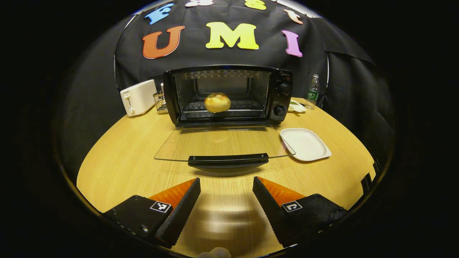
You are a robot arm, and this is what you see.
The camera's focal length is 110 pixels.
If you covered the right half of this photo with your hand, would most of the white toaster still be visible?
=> yes
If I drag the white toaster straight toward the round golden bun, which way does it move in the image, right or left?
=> right
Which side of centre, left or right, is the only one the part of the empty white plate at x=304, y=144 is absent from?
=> left
